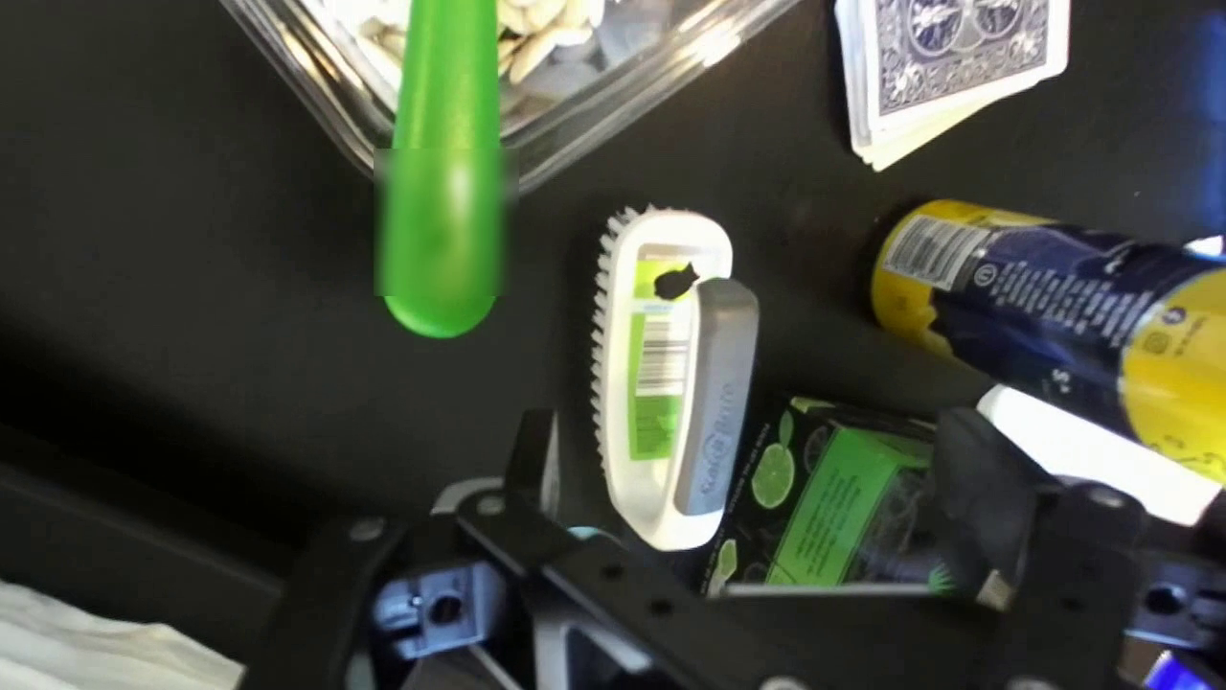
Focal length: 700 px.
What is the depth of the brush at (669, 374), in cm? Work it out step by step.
True span ~ 10.2 cm
Opposite edges: (654, 548), (685, 211)
Apparent span = sqrt((685 - 654)**2 + (548 - 211)**2) = 338 px
Distance = focal length * true span / apparent span = 700 * 10.2 / 338 = 21.1 cm
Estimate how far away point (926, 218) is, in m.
0.261
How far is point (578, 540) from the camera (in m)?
0.098
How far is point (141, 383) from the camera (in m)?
0.198
